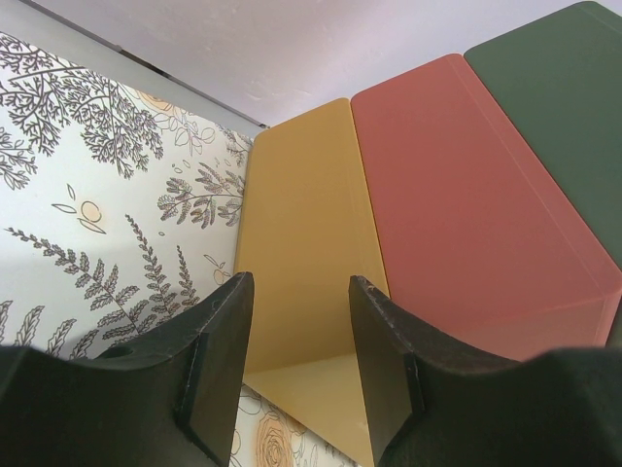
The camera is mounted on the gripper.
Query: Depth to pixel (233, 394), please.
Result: 11.4 cm
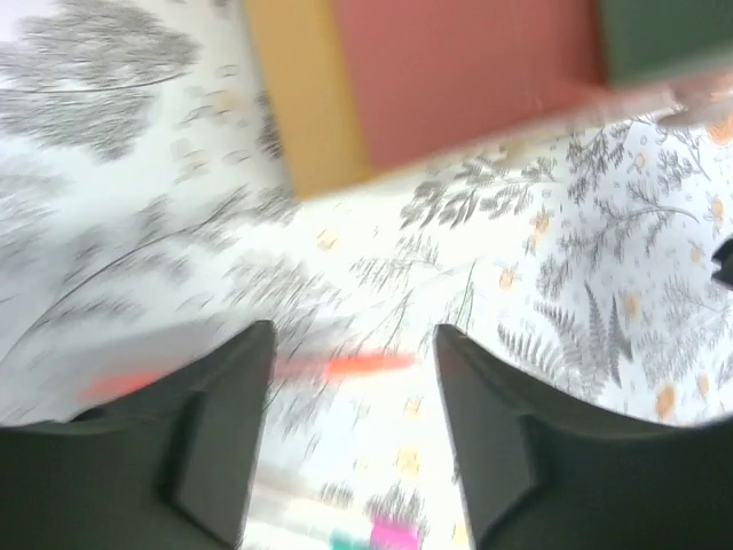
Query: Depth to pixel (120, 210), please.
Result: 17.2 cm
